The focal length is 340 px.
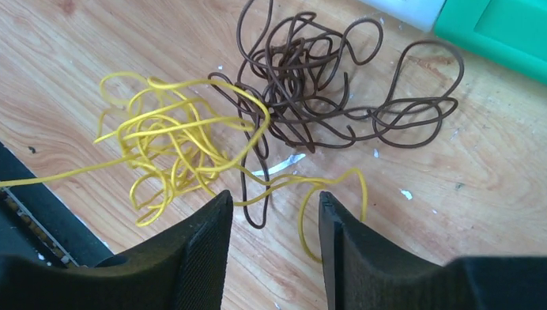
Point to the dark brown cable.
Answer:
(314, 87)

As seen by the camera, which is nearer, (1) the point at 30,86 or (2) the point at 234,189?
(2) the point at 234,189

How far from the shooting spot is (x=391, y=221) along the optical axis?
173mm

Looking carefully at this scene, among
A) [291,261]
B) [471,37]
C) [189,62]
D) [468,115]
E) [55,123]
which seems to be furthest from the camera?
[55,123]

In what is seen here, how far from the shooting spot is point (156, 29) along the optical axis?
0.769ft

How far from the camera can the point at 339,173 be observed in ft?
0.605

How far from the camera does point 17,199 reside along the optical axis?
271mm

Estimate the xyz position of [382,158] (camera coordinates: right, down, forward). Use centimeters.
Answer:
(5.8, 0.2, 17.8)

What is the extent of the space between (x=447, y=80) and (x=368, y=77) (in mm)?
40

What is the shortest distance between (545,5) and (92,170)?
263mm

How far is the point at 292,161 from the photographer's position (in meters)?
0.194

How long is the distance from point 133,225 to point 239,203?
0.253ft

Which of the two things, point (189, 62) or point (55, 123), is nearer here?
point (189, 62)

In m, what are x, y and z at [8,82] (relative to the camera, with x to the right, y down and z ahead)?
(-0.207, -0.057, 0.275)

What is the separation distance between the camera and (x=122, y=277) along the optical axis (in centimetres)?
5.2

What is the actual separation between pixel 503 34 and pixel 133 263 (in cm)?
15.5

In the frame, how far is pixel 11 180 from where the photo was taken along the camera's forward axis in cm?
27.2

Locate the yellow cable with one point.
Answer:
(171,146)

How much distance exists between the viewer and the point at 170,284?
70 millimetres
